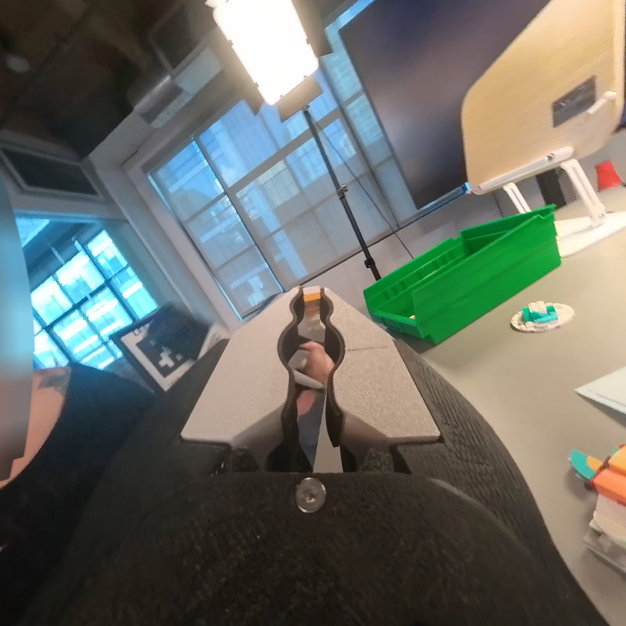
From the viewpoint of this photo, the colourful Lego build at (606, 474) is six inches away.
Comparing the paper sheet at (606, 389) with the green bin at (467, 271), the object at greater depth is the green bin.
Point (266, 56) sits thirty-four inches from the camera.
